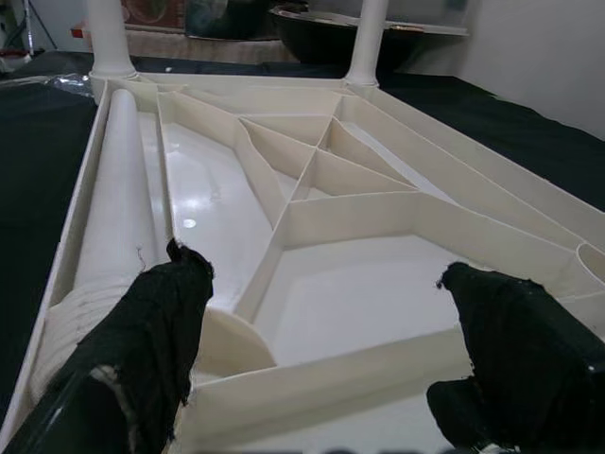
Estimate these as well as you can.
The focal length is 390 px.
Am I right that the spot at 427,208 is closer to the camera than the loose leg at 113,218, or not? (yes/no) No
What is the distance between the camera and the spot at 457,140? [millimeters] 368 mm
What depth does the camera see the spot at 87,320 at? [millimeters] 131 mm
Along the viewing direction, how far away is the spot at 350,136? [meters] 0.371 m
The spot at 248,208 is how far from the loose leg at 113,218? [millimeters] 94 mm
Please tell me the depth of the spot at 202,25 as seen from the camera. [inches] 37.0 in
